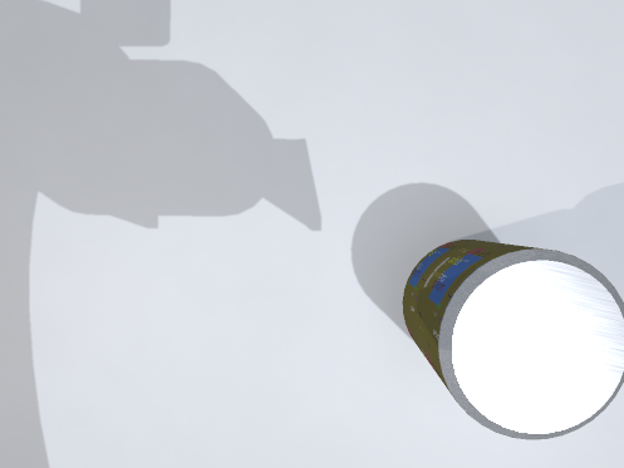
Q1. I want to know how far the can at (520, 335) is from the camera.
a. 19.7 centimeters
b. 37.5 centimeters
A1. a. 19.7 centimeters

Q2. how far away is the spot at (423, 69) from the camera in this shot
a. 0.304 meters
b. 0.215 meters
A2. a. 0.304 meters

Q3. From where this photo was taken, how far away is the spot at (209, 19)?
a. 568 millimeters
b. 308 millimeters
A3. b. 308 millimeters

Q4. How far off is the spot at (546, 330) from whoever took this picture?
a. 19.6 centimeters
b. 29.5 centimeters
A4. a. 19.6 centimeters

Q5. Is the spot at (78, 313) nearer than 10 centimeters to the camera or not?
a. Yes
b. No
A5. b. No

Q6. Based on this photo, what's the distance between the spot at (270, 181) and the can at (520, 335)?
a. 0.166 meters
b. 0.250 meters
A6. a. 0.166 meters

